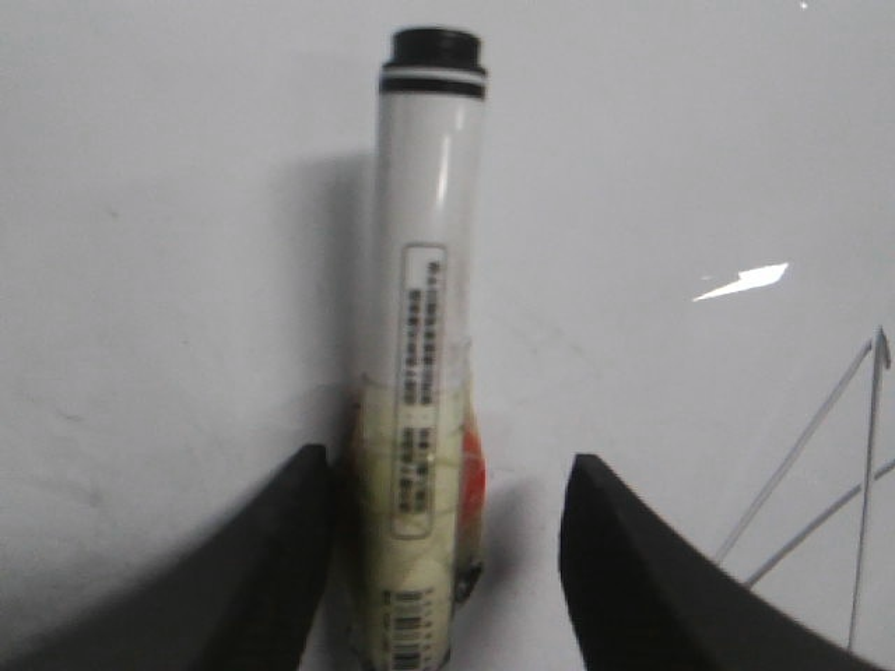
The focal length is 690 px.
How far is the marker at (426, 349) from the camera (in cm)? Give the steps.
Actual span ~ 1.4 cm
Edge pixels: (363, 349), (468, 349)
Span in pixels = 468 - 363 = 105 px
Distance from the camera = focal length * actual span / span in pixels = 690 * 1.4 / 105 = 9.2 cm
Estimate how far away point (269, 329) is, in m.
0.11
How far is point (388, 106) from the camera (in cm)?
8.7
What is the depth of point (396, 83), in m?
0.09
